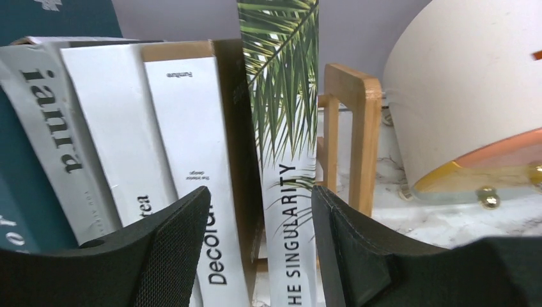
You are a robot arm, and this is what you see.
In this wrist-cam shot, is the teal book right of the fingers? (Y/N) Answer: N
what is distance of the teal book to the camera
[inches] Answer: 7.1 inches
